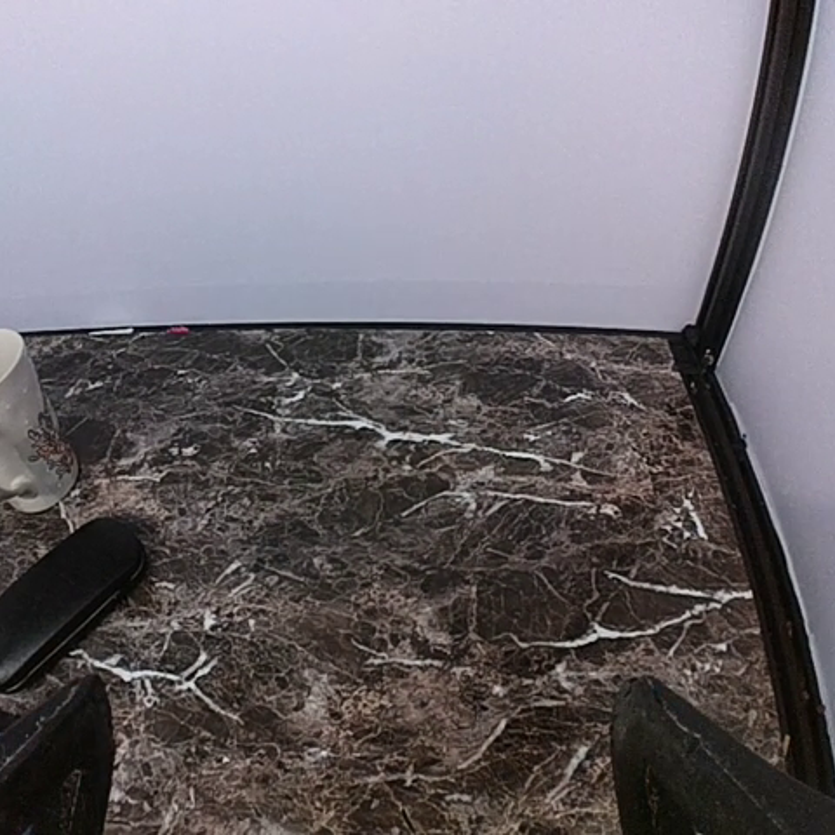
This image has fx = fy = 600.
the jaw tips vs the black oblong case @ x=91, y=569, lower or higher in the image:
lower
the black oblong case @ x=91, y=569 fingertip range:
35 centimetres
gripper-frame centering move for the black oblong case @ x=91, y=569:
19 centimetres to the left and 17 centimetres down
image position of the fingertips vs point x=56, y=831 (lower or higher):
higher
